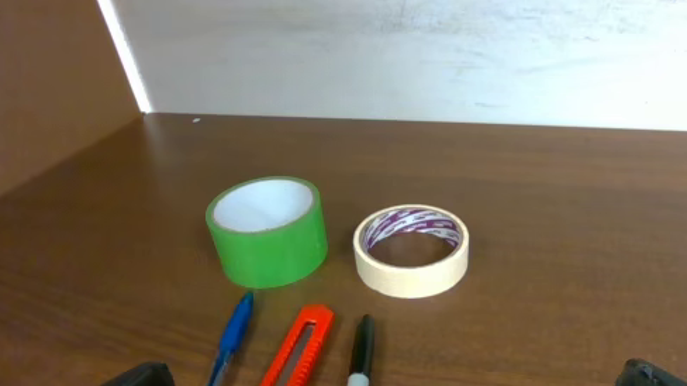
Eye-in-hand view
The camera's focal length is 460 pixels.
Which piece, left or right, would the pale tape roll at (401, 282) land in if the picture were sliced top to bottom at a point between the green tape roll at (263, 214) and the pale tape roll at (401, 282)?
right
From the camera's view, does putting your hand on the left side of the green tape roll at (263, 214) and pushing move the green tape roll at (263, 214) toward the pale tape roll at (401, 282)?
yes
